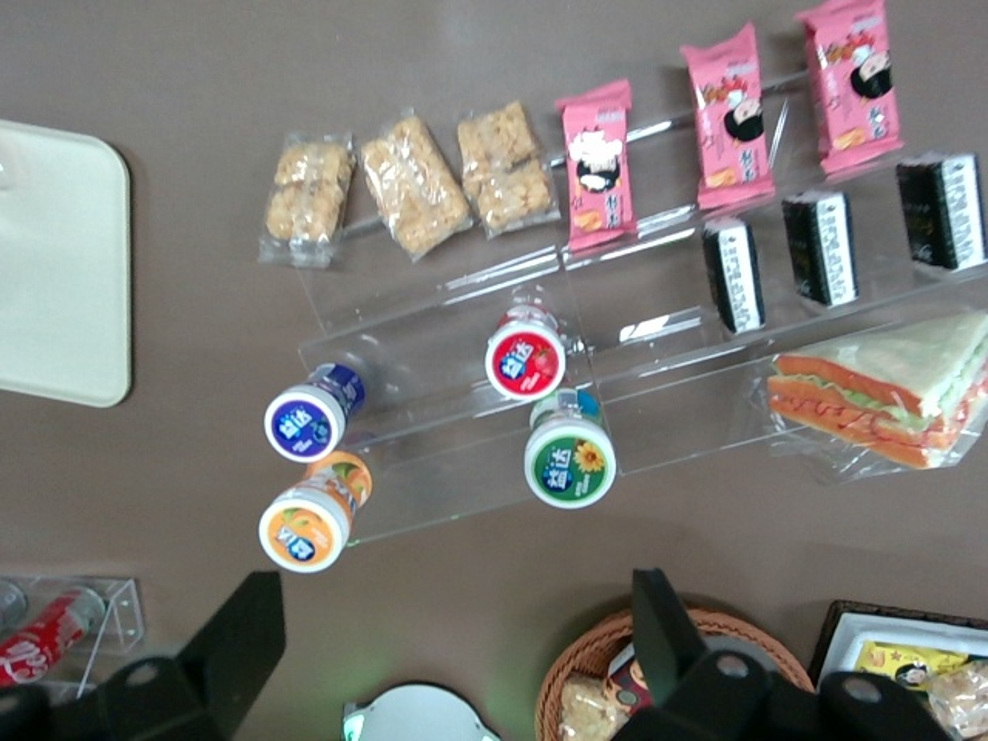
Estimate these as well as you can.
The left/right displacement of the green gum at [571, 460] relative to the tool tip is 0.051 metres right.
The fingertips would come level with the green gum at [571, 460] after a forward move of 0.201 metres.
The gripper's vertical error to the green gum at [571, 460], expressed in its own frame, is 0.026 metres down.
